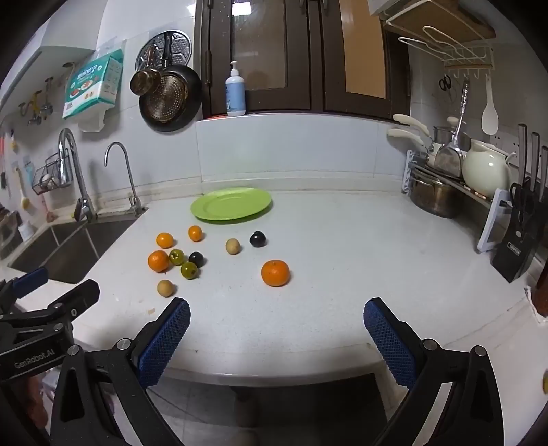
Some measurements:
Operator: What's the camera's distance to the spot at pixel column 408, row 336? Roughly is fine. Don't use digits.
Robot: Sixty-eight millimetres.
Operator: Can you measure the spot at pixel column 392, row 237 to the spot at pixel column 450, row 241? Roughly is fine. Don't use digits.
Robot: One hundred eighty millimetres.
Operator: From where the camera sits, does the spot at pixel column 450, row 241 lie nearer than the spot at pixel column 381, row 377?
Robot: No.
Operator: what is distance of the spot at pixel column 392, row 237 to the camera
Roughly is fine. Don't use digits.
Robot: Four hundred nineteen millimetres.
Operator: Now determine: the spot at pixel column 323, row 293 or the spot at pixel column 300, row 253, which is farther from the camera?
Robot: The spot at pixel column 300, row 253.
